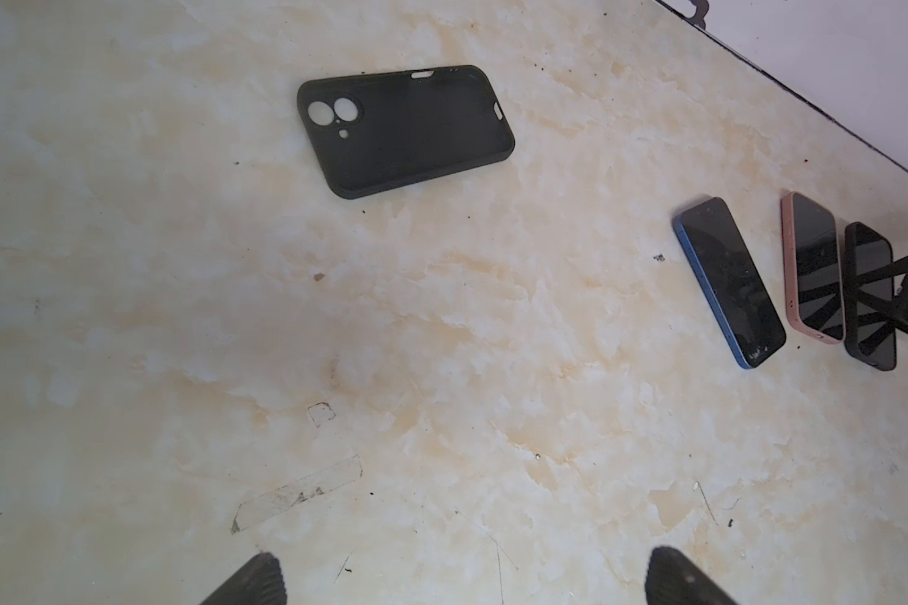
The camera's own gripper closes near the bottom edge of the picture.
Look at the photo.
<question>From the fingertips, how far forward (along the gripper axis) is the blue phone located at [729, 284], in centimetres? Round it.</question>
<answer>roughly 29 centimetres</answer>
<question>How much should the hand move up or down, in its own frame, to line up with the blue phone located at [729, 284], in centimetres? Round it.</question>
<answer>down 3 centimetres</answer>
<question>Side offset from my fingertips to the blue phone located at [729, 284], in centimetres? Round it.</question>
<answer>right 25 centimetres</answer>
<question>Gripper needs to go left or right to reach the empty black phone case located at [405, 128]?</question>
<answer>left</answer>
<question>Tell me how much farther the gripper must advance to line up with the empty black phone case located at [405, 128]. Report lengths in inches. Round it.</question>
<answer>roughly 10 inches</answer>
